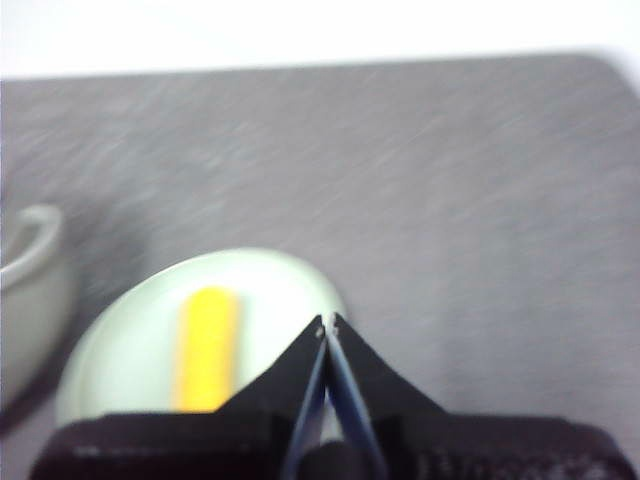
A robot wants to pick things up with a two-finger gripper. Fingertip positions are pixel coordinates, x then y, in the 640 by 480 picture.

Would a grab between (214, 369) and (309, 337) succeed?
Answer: No

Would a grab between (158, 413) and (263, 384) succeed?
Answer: Yes

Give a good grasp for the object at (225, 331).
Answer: [[173, 367], [250, 355]]

